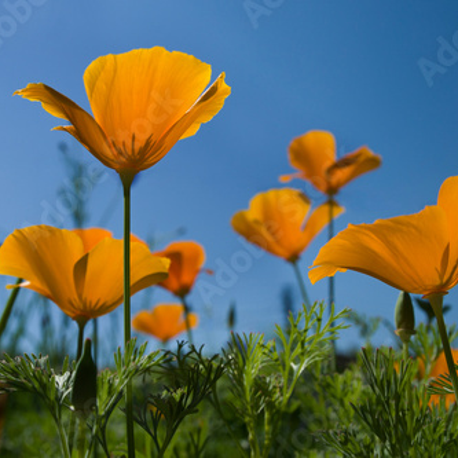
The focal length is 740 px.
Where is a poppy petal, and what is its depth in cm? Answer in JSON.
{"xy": [391, 252], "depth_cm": 21.9}
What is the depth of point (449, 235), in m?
0.215
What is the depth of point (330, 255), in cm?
21.7
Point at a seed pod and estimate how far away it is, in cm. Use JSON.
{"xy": [84, 383], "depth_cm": 20.9}
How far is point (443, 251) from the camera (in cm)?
21.6
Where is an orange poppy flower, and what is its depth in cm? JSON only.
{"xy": [136, 105], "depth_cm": 23.2}
